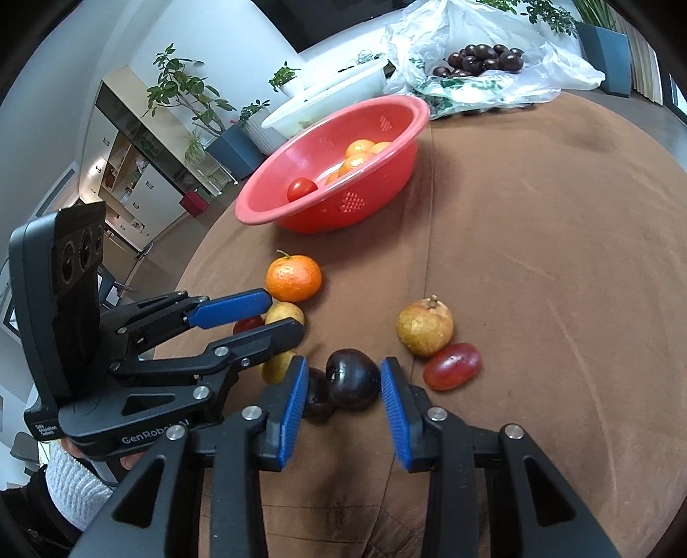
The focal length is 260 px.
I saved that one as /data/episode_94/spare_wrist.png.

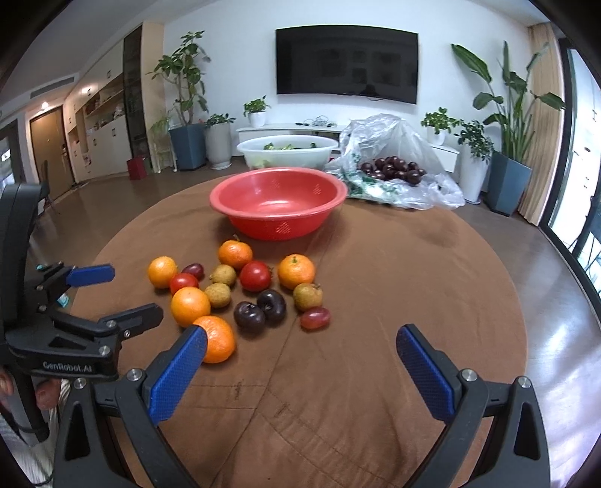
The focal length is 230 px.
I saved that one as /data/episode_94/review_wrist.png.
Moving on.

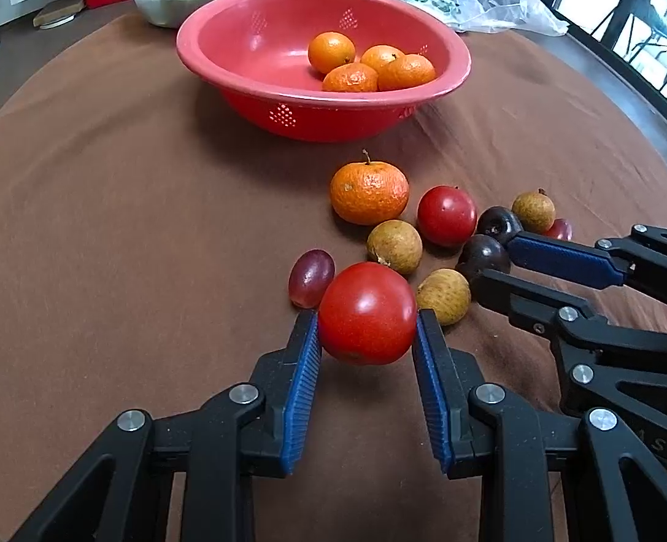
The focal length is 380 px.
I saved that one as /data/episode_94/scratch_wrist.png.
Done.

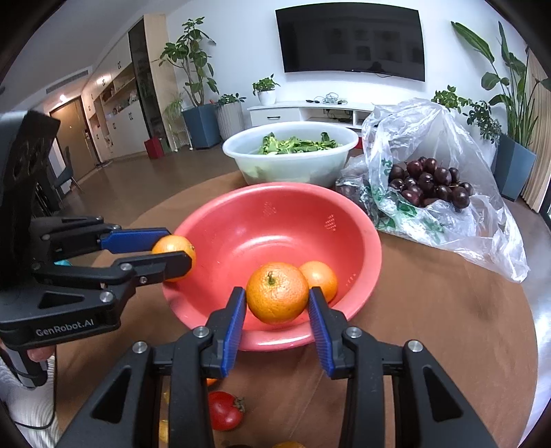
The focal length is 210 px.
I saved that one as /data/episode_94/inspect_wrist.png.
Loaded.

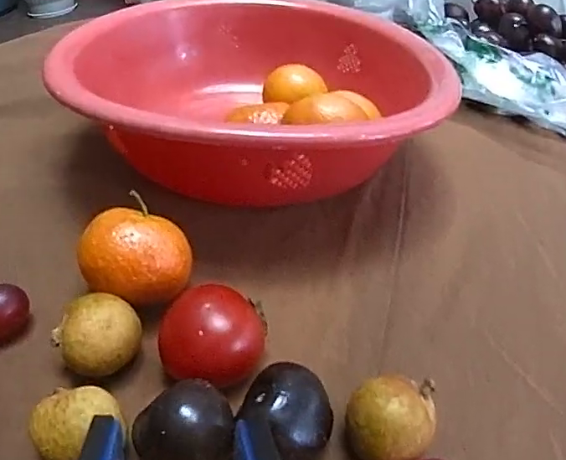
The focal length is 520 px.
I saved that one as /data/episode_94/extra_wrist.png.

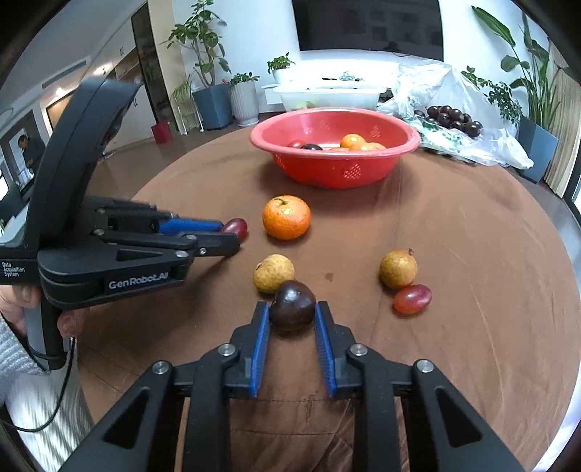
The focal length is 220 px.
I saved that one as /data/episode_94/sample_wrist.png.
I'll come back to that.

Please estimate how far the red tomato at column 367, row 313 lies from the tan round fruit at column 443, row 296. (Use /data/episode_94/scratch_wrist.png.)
Close to 2.5 in.
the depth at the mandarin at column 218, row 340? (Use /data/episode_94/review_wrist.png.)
About 6.2 in from the camera.
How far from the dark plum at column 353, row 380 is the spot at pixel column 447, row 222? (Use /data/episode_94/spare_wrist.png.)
I'd say 4.7 in.
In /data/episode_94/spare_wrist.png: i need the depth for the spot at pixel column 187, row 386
The camera is 3.6 in from the spot at pixel column 187, row 386.
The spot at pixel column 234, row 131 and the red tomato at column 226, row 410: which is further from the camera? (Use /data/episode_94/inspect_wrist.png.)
The spot at pixel column 234, row 131 is the farther one.
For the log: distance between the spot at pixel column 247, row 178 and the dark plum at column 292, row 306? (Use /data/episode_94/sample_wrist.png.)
Somewhere around 8.1 in.
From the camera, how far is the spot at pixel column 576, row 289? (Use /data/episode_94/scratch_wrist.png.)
I'd estimate 7.6 in.
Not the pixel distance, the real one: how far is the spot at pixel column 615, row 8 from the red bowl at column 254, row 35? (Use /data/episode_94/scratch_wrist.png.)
It's about 107.0 in.
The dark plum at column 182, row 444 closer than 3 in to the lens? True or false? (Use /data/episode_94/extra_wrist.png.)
false
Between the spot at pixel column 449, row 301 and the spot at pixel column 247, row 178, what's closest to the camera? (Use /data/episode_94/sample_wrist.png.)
The closer one is the spot at pixel column 449, row 301.
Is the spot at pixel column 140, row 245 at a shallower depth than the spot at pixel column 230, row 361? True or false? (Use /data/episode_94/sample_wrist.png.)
false
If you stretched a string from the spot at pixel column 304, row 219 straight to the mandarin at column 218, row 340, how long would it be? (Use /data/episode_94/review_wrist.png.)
Around 6.7 in.
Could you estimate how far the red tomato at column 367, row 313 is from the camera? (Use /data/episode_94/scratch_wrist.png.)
About 4.3 in from the camera.
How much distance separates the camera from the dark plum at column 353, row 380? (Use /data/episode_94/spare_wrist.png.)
Maybe 4.6 in.
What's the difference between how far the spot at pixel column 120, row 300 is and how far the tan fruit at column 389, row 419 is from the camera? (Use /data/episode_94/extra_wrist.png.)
About 1.1 in further away.
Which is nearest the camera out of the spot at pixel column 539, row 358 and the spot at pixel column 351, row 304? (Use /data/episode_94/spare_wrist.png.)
Should be the spot at pixel column 539, row 358.
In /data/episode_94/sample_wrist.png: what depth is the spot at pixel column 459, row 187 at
That's 8.5 in.
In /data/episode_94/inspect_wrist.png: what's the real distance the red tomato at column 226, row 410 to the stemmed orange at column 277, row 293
Somewhere around 3.7 in.
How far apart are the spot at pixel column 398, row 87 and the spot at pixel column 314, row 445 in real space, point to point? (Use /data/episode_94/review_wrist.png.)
I'd say 93.2 in.
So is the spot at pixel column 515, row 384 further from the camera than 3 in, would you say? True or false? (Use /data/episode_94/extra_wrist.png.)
true
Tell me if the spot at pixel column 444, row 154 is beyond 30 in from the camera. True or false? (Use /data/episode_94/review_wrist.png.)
true
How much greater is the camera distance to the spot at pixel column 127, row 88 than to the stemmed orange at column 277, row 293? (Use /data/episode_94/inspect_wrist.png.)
Around 79.7 in deeper.
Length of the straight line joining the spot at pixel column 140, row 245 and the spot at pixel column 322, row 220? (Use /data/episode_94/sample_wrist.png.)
Around 5.8 in, point to point.
